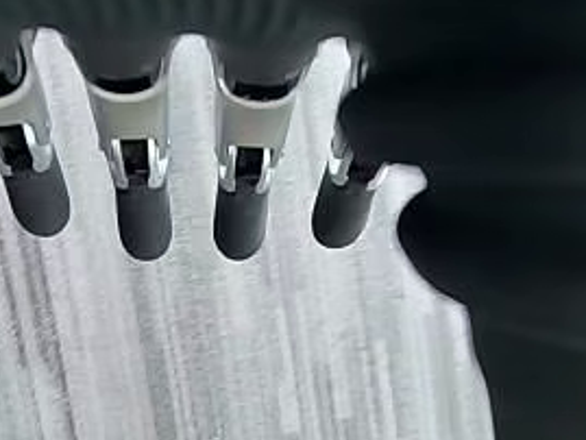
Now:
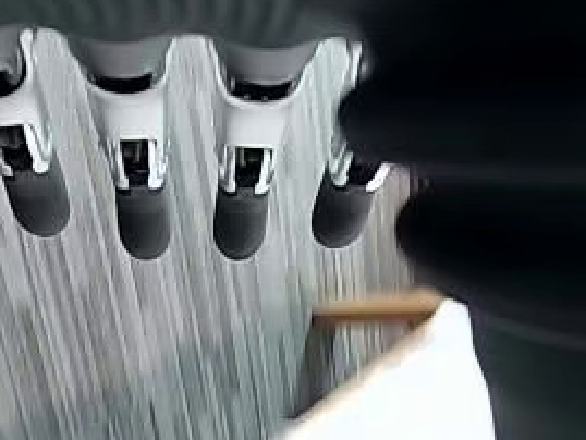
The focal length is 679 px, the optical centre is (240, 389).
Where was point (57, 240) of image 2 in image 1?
[327, 377]
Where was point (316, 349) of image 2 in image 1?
out of view
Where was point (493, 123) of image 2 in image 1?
on the gripper
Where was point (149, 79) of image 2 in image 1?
on the gripper
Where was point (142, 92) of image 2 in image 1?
on the gripper
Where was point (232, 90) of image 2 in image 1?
on the gripper
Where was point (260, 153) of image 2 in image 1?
on the gripper
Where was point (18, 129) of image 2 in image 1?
on the gripper
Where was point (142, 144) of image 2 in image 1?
on the gripper
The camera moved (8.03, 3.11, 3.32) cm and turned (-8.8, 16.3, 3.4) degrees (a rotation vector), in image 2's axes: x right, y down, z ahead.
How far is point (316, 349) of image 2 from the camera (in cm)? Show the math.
In image 1: out of view, so can't triangulate
Depth ≈ 140.4 cm
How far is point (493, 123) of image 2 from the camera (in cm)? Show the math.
In image 1: it moves with the camera, so can't triangulate
Depth ≈ 6.3 cm
